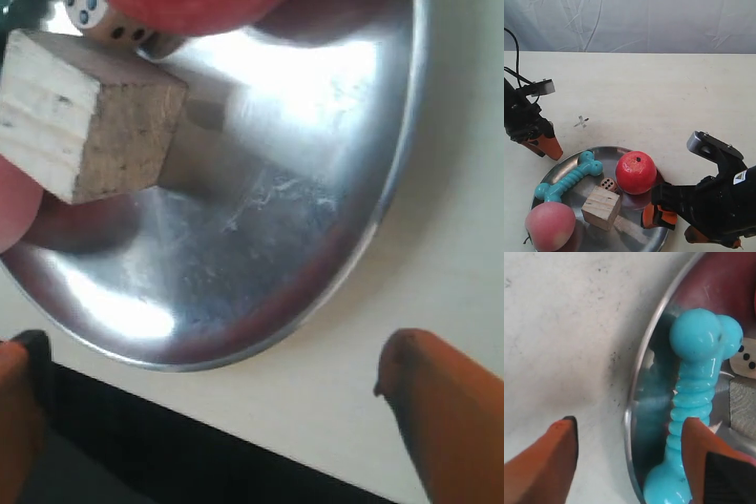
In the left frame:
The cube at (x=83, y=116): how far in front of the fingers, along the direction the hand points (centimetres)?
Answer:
8.9 centimetres
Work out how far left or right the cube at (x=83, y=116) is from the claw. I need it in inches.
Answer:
2.0 inches left
